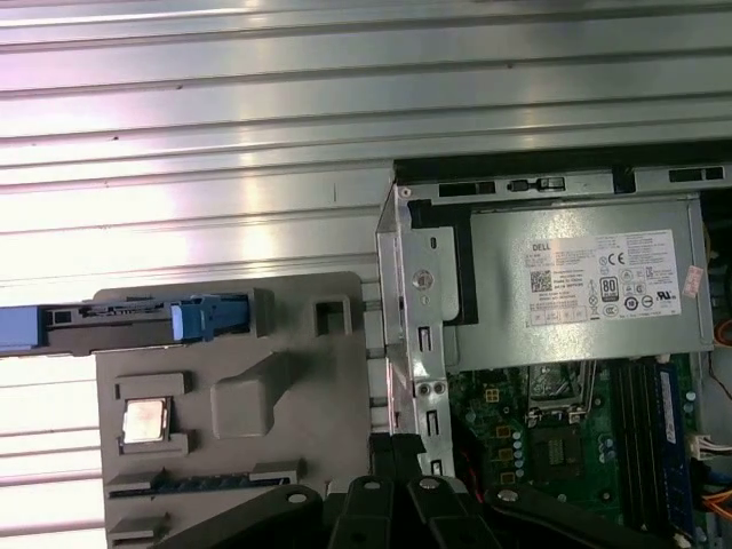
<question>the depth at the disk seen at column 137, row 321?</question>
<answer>The depth is 22 centimeters.</answer>
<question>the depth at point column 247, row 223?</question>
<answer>The depth is 38 centimeters.</answer>
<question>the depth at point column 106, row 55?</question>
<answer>The depth is 39 centimeters.</answer>
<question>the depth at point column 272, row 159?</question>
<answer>The depth is 38 centimeters.</answer>
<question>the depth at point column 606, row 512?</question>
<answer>The depth is 36 centimeters.</answer>
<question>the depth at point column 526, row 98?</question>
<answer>The depth is 39 centimeters.</answer>
